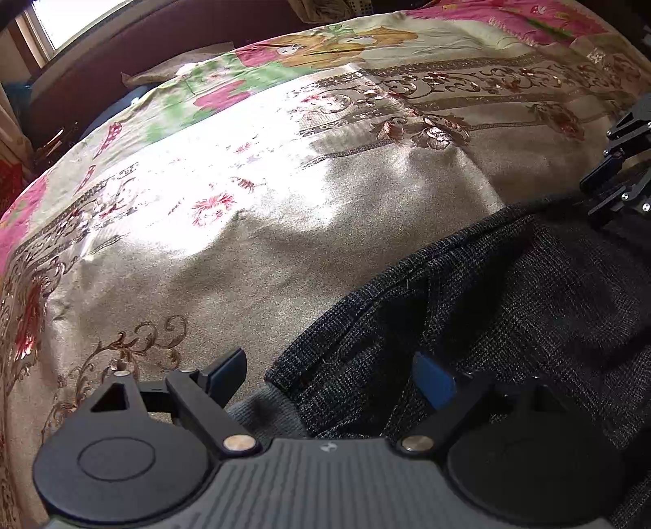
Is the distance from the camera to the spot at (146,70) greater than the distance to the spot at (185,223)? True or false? True
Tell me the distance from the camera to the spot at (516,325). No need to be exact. 14 cm
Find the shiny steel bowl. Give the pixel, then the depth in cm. Not found
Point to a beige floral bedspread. (243,251)
